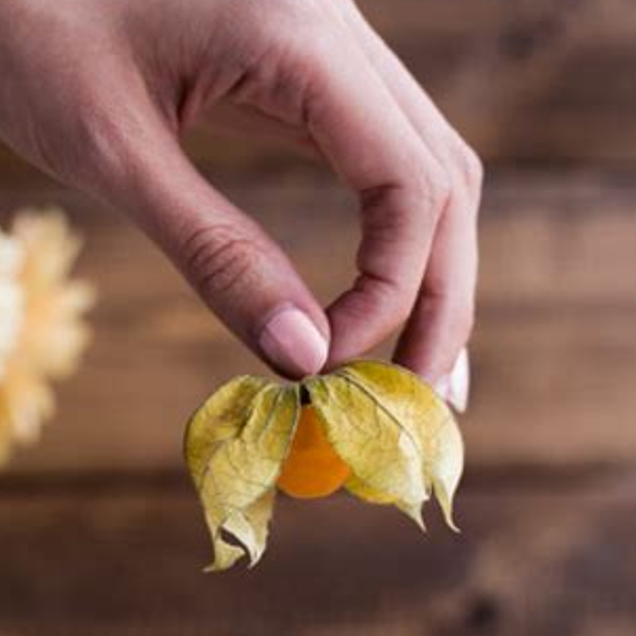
real distance the papery husk at (x=354, y=428) to the spot at pixel (x=228, y=28) - 101 mm.
the papery husk at (x=354, y=428) depth - 595 mm.
point-to-point distance the spot at pixel (x=413, y=432)–the spot at pixel (x=123, y=74) - 115 mm.
distance camera to the spot at pixel (x=228, y=28) - 628 mm.
the spot at pixel (x=422, y=479) depth - 593 mm.
